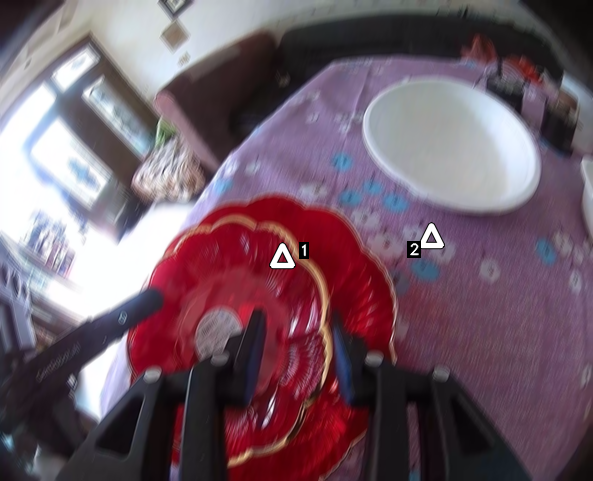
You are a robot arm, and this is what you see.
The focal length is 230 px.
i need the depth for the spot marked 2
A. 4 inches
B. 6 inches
B. 6 inches
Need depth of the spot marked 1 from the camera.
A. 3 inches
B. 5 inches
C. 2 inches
B. 5 inches
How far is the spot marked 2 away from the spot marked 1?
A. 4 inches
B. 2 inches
A. 4 inches
